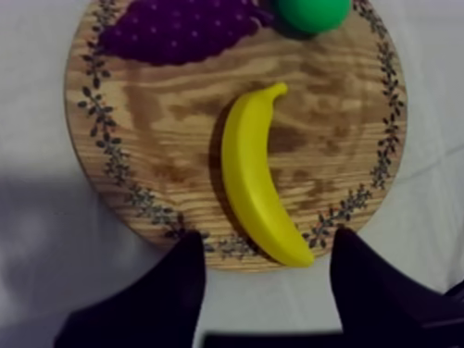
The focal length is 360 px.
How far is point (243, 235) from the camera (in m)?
0.293
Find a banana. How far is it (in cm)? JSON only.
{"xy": [260, 212], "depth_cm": 26.7}
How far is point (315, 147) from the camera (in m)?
0.333
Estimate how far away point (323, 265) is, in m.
0.326
